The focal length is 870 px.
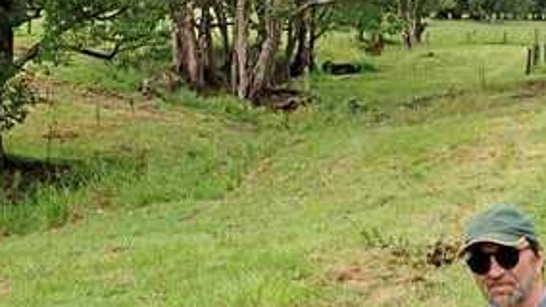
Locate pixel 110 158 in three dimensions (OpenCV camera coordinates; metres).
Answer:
(-3.03, 0.07, 17.12)

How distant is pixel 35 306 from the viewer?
7.54 metres

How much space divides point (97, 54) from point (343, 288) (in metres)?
10.4

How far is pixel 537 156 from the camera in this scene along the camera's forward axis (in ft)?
41.0

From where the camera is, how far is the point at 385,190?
38.6 ft

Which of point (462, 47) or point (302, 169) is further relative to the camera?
point (462, 47)

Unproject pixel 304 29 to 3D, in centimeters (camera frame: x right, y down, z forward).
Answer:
(122, -473, 3317)

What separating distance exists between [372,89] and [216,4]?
755 cm

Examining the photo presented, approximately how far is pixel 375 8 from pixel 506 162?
17.9 metres

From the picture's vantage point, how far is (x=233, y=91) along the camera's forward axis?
27.5 meters

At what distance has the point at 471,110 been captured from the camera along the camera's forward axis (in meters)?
19.9

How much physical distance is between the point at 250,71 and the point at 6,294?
20.2 meters

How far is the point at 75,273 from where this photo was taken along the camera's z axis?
28.4ft

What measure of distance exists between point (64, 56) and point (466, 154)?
23.6 feet

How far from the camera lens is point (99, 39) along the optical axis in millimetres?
15872

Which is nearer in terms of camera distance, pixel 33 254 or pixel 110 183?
pixel 33 254

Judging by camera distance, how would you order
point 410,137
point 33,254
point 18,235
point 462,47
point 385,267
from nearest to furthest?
point 385,267, point 33,254, point 18,235, point 410,137, point 462,47

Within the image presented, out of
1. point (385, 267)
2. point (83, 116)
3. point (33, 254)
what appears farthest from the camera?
point (83, 116)

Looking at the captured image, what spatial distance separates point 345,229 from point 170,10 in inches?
368

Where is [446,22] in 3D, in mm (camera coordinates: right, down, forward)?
(15544, -11773, 76422)

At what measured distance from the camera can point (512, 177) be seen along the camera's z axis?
36.9 feet

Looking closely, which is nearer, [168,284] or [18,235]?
[168,284]

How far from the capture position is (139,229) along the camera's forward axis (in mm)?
11756
